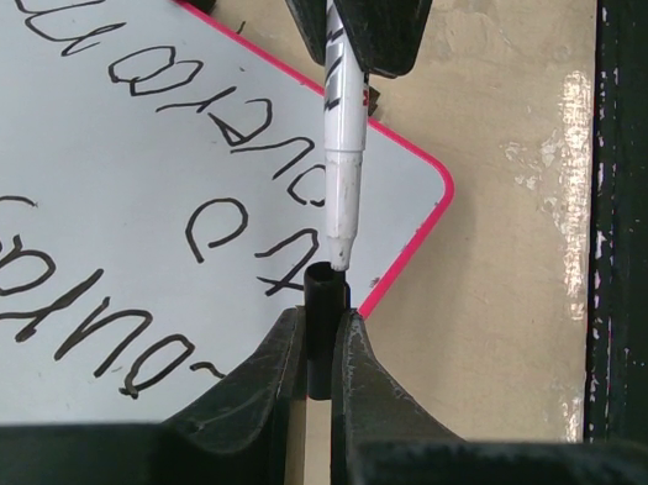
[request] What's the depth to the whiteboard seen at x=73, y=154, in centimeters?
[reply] The whiteboard seen at x=73, y=154 sits about 28.1 cm away.
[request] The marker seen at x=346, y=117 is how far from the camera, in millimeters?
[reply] 117 mm, roughly.
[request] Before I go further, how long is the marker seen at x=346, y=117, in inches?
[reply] Around 2.2 in, longest side.
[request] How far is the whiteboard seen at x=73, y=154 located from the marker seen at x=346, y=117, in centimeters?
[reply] Close to 22.2 cm.
